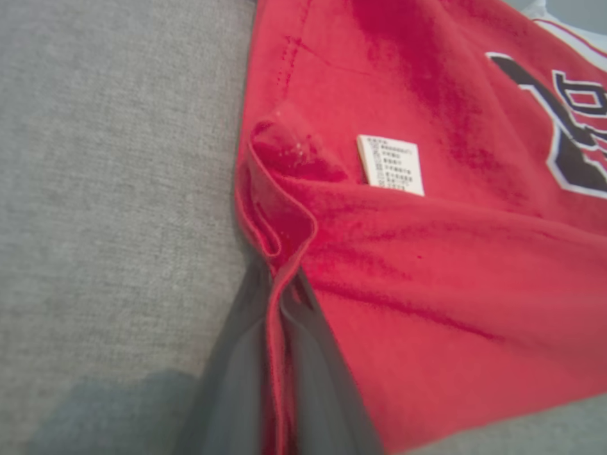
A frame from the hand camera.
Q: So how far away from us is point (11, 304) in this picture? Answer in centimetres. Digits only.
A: 6.6
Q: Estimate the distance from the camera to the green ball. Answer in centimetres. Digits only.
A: Not in frame.
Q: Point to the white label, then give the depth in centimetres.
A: (390, 165), 11.8 centimeters
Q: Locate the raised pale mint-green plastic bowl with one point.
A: Not in view.
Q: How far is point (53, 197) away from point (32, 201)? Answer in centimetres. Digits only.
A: 0.5
